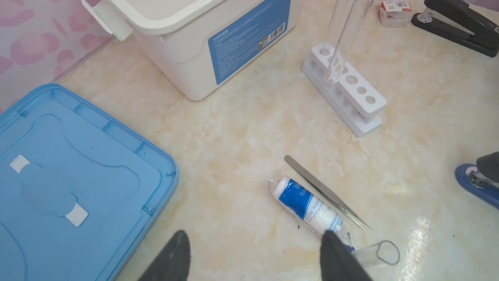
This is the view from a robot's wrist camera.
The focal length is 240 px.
If you stood in front of the camera, facing it, which way, right or left, would you turn your head to look straight at the blue lid at [43, 202]?
a: right
b: left
a
From the viewpoint of someone looking back toward the camera, is the blue lid at [43, 202] left of the blue-labelled white bottle at [295, 197]?
a: yes
b: no
b
